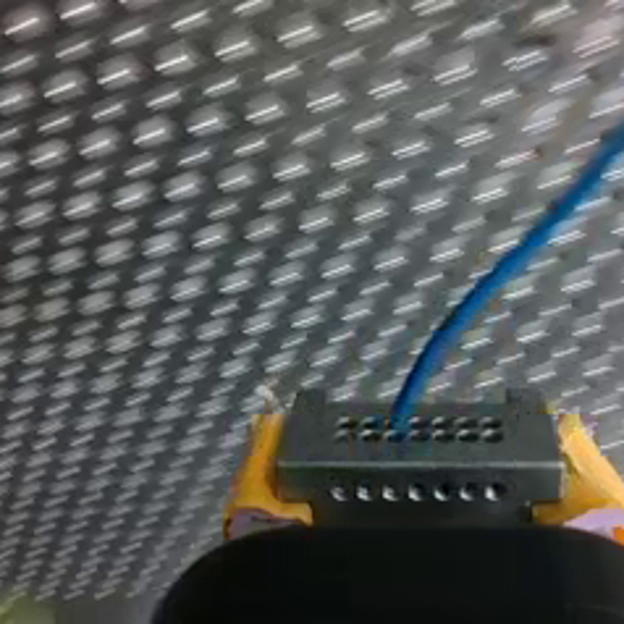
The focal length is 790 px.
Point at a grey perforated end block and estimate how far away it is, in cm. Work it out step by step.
Location: (460, 470)
Edge pixels: (279, 457), (559, 457)
Size in pixels = 559 - 279 = 280 px
Physical size ~ 4.0 cm
Depth = focal length * physical size / size in pixels = 790 * 4.0 / 280 = 11.3 cm
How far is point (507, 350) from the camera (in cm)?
29.0
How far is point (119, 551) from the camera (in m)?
0.415
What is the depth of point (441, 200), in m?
0.252
